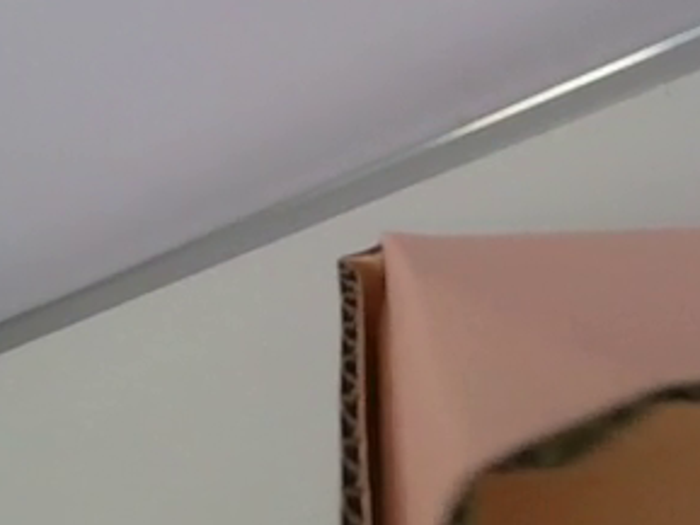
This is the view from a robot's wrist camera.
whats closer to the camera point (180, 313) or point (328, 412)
point (328, 412)
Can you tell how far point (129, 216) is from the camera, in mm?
627mm
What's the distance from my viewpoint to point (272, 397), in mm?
479mm
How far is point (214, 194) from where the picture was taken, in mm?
600mm
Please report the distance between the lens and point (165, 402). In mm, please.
515mm
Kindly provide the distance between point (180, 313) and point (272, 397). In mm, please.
102mm
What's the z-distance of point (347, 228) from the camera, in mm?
522mm
